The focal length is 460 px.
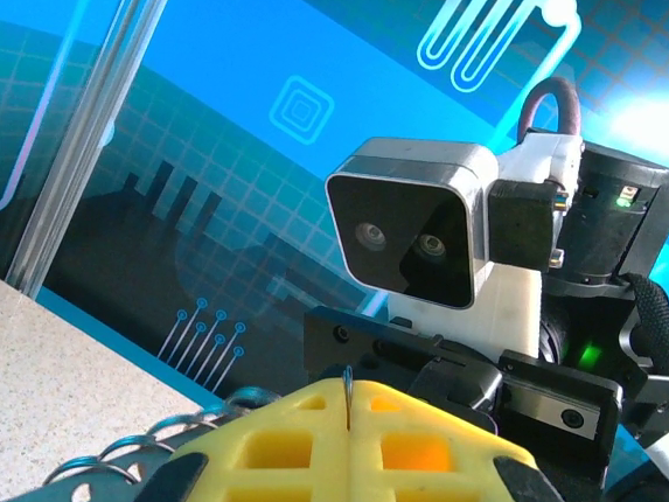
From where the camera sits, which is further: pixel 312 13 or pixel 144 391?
pixel 144 391

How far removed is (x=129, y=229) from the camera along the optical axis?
28.58 inches

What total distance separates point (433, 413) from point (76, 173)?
0.752 meters

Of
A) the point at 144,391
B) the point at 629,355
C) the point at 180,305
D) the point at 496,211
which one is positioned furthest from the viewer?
the point at 180,305

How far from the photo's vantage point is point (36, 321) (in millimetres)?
696

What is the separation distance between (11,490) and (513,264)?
1.965 feet

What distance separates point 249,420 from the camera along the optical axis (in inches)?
2.92

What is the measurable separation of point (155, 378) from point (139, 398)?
2.11 inches

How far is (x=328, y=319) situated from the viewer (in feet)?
0.528

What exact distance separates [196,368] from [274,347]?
0.147m

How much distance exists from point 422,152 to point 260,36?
0.569m

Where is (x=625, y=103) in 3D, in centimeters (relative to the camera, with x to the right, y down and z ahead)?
(37.3, -18.9, 56.4)

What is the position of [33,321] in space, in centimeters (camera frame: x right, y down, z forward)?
(-45.5, 10.7, 69.2)

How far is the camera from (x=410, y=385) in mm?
133

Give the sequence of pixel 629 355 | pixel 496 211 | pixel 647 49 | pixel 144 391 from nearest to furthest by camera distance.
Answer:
1. pixel 496 211
2. pixel 629 355
3. pixel 647 49
4. pixel 144 391

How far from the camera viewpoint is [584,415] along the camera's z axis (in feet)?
0.421

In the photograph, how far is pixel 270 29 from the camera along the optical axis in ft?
1.986

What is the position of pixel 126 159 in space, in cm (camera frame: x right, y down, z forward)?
(-31.6, -14.0, 69.1)

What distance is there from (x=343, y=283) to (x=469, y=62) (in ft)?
1.168

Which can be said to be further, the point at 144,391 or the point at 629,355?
the point at 144,391

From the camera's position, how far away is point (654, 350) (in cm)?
19.7

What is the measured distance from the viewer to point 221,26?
0.614 m

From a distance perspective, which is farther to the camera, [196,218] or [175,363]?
[175,363]
